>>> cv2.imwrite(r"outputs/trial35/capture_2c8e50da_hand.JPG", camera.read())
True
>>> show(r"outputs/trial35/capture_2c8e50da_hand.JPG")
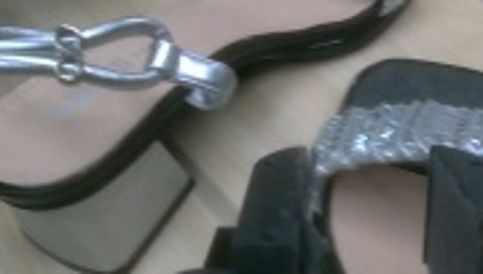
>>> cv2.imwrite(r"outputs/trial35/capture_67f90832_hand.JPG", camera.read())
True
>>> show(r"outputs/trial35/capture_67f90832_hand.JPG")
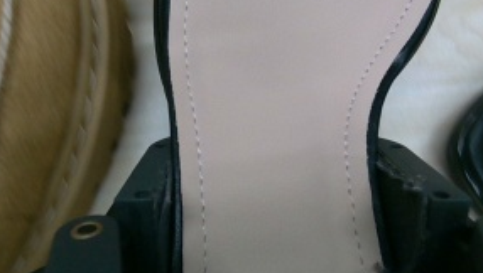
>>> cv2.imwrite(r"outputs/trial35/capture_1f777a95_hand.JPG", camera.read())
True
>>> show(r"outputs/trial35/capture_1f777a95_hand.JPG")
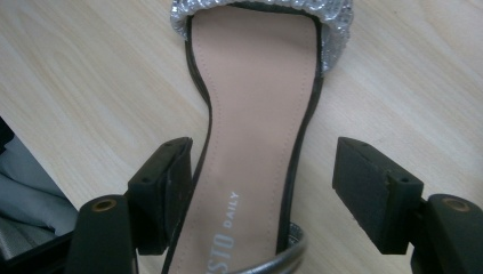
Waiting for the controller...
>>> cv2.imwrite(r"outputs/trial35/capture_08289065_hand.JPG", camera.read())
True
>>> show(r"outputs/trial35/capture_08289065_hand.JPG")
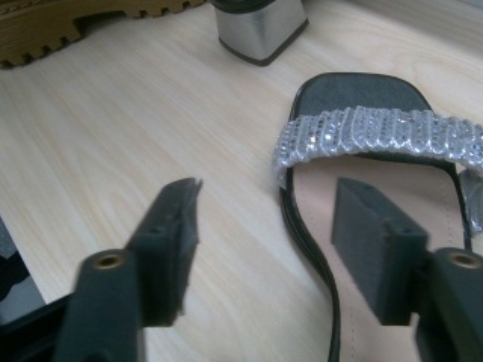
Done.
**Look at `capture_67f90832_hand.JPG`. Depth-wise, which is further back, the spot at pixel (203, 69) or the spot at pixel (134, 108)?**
the spot at pixel (134, 108)

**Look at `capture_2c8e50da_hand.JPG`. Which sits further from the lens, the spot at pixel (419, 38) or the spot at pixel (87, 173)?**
the spot at pixel (419, 38)

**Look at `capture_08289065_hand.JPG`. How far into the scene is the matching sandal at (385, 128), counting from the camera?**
0.139 m

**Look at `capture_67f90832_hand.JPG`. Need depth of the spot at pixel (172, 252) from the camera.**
0.079 m

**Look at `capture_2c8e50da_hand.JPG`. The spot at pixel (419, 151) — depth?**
0.172 m

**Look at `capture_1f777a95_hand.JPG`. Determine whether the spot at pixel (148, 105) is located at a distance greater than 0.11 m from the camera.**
yes

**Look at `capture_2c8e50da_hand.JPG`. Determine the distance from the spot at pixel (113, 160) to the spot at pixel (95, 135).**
0.012 m

